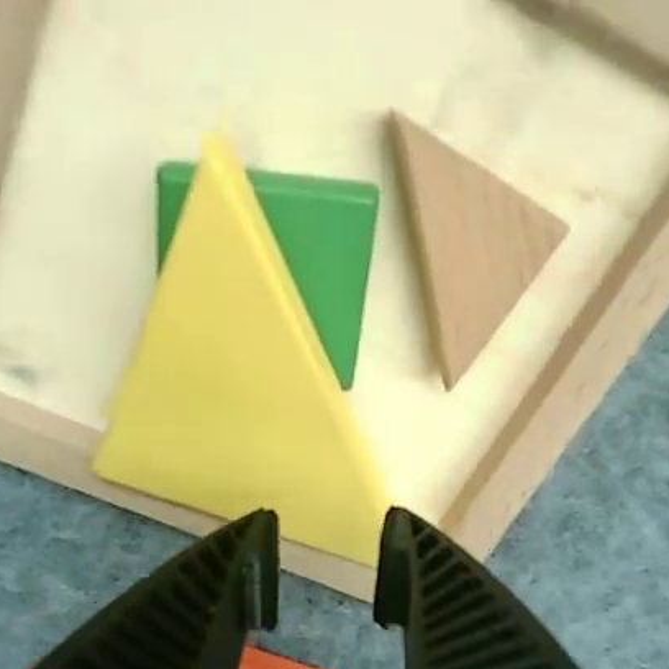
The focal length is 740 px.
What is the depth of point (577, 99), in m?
0.12
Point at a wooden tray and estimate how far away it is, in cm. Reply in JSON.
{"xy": [637, 115], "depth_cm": 12.0}
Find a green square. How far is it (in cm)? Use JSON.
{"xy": [323, 217], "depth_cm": 11.9}
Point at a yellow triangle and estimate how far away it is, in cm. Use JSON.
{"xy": [232, 422], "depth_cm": 13.6}
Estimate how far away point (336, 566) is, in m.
0.15
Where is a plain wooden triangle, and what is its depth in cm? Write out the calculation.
Pixel: (487, 238)
Edges: (418, 250), (561, 222)
Apparent size = √((561 − 418)² + (250 − 222)²) = 146 px
Real size ≈ 2.3 cm
Distance from the camera = focal length × real size / apparent size = 740 × 2.3 / 146 = 11.7 cm
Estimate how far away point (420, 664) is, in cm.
8.9
